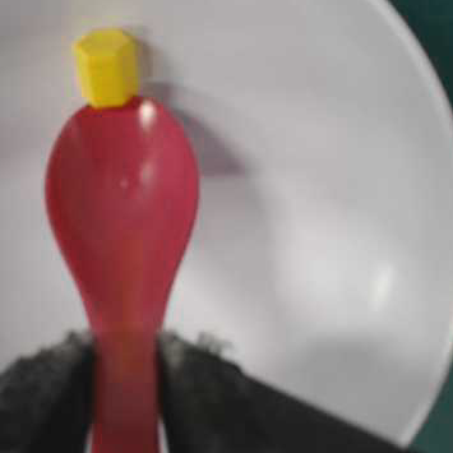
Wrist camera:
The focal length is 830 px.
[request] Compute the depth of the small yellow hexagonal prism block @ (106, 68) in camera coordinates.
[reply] Approximately 18.9 centimeters.
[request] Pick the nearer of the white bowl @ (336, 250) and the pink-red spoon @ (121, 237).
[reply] The pink-red spoon.
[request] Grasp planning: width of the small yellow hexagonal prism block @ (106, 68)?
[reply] Approximately 1.5 centimeters.
